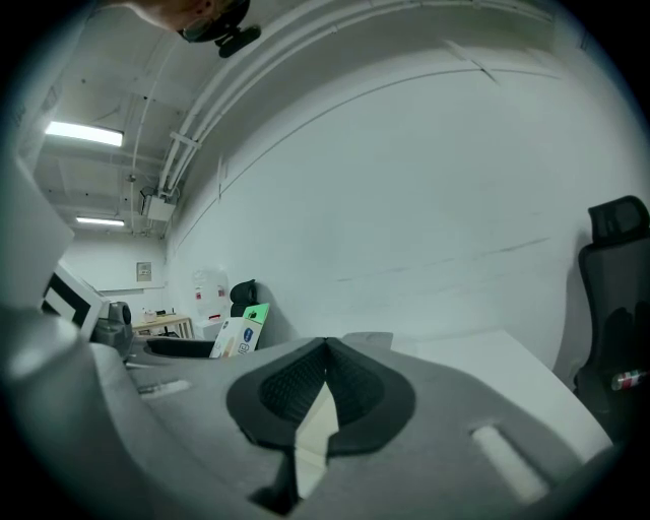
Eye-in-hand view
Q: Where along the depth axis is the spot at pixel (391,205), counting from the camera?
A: It's roughly 619 millimeters from the lens.
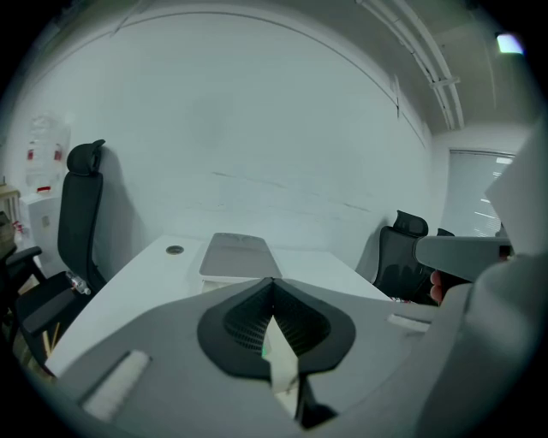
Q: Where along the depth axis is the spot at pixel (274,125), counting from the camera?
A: It's roughly 512 millimeters from the lens.
